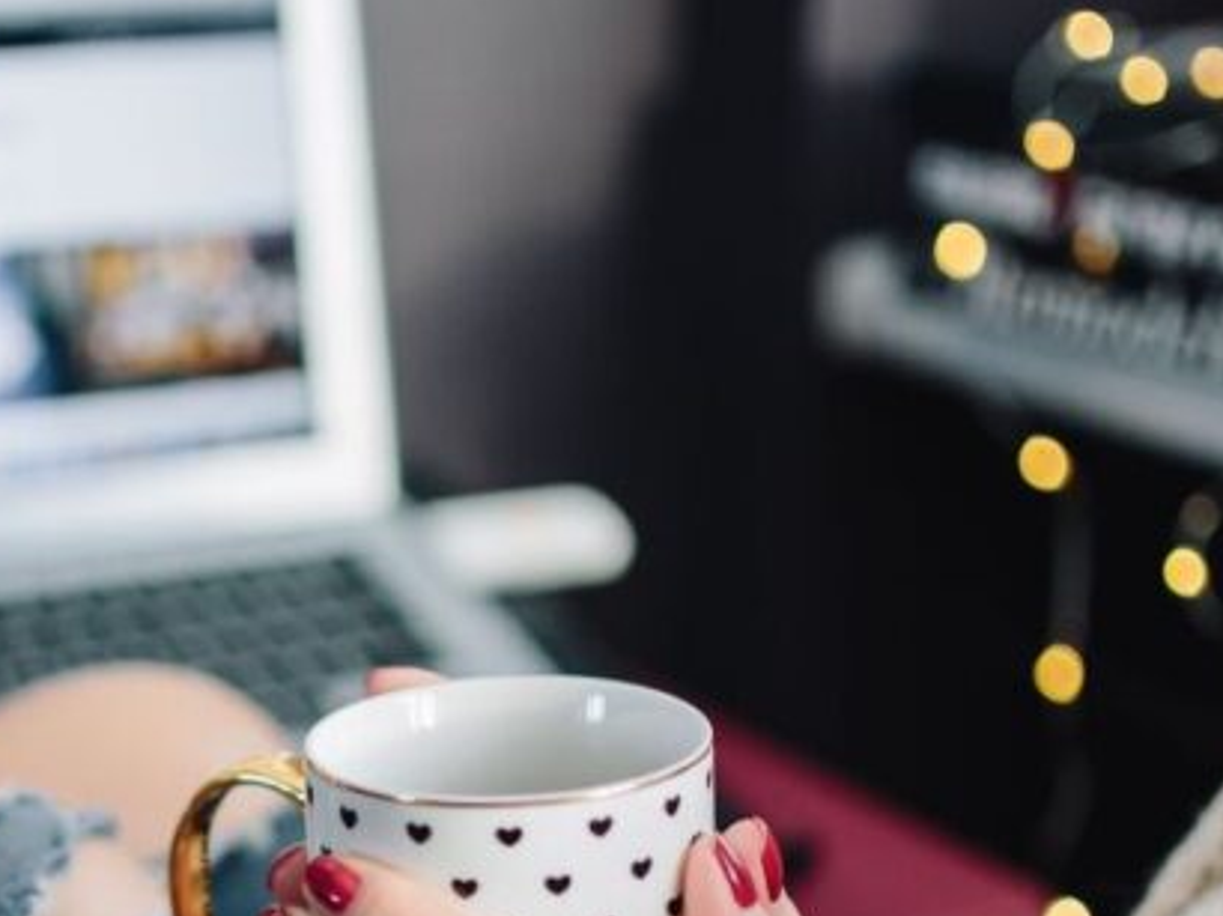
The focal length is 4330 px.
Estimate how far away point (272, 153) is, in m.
1.64
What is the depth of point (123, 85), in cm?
161.4
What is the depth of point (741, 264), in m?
1.86
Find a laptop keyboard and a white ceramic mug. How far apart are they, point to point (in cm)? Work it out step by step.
Laptop keyboard: pixel (1, 642), depth ≈ 155.3 cm
White ceramic mug: pixel (499, 836), depth ≈ 101.2 cm
Offset in the image plane ≈ 15.7 cm
Depth offset = 155.3 - 101.2 = 54.1 cm
Distance = sqrt(offset in the image plane^2 + depth offset^2) = sqrt(15.7^2 + 54.1^2) = 56.3 cm
